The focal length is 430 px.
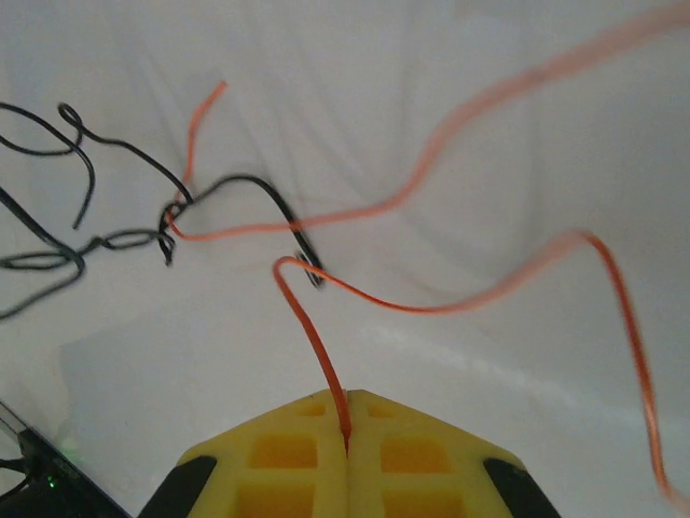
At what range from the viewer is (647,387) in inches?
4.53

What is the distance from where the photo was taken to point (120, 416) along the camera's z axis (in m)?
0.312

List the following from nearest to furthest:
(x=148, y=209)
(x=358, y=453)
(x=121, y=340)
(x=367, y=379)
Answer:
(x=358, y=453), (x=367, y=379), (x=148, y=209), (x=121, y=340)

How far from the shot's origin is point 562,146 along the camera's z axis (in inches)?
4.44

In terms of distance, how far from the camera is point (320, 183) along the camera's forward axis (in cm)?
16.0

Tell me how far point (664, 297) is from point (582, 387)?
0.035 meters

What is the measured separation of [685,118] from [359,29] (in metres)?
0.093

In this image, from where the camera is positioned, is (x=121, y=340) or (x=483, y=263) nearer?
(x=483, y=263)

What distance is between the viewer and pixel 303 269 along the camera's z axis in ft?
0.574

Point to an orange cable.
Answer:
(309, 327)

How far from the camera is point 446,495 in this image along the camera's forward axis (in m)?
0.059

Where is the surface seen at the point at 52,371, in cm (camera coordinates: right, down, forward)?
(-25.6, 9.9, 37.0)

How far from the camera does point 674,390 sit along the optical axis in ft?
0.367

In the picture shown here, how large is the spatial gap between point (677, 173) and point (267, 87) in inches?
5.26

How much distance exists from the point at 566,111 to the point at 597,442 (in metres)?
0.097

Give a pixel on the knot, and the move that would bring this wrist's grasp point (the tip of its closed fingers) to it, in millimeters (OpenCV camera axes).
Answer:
(174,215), offset (-86, -56, 119)

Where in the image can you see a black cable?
[278, 201]

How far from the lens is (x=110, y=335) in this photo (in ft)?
0.949

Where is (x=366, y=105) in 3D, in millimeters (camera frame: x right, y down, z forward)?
(8, -52, 142)

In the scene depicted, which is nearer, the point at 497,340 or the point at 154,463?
the point at 497,340
